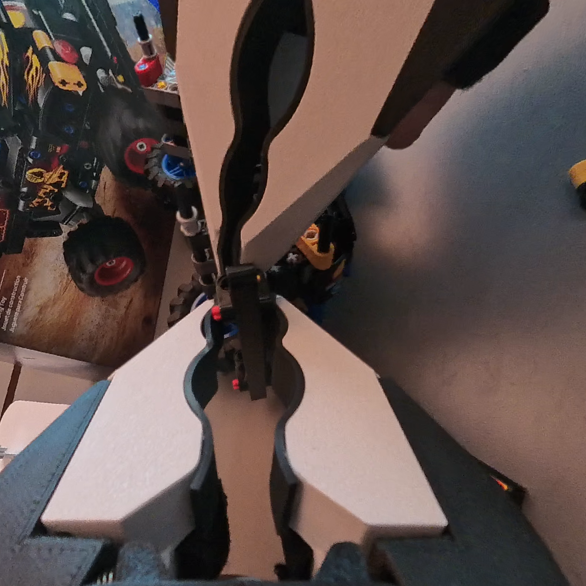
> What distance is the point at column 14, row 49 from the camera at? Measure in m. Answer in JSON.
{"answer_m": 0.208}
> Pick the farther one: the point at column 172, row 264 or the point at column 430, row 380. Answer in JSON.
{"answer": "point at column 172, row 264"}
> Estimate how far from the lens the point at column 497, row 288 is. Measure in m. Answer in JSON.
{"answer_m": 0.162}
